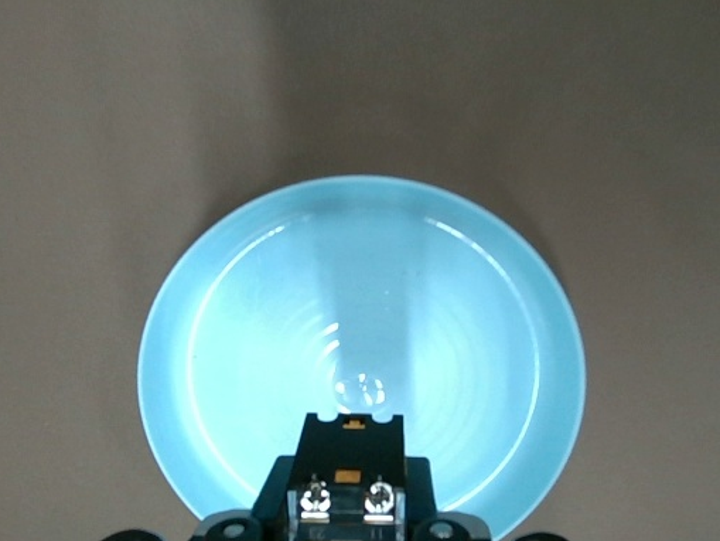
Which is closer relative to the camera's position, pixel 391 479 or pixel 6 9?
pixel 391 479

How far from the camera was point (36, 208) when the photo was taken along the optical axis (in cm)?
22.7

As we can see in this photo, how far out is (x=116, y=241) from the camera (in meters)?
0.229

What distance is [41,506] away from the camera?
261 mm

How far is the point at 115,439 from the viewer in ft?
0.825

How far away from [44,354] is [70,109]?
105 mm

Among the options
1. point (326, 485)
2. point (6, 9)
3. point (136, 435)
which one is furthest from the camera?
point (136, 435)

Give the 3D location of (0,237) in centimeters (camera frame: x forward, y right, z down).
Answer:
(23.0, -14.7, -1.3)

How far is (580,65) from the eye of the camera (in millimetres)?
208

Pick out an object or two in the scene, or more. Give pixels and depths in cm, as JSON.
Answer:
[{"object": "orange switch", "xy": [347, 492], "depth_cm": 12.5}, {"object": "blue plate", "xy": [211, 349], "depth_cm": 23.1}]

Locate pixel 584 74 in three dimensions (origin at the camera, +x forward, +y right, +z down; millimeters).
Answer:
(208, 86, -75)

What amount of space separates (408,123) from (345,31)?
40 millimetres

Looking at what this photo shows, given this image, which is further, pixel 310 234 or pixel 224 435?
pixel 224 435

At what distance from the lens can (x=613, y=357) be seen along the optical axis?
235 millimetres

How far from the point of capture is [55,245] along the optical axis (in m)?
0.231

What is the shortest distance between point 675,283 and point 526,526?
0.134m

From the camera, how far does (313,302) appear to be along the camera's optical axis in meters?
0.226

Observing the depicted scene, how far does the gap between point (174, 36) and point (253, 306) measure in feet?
0.348
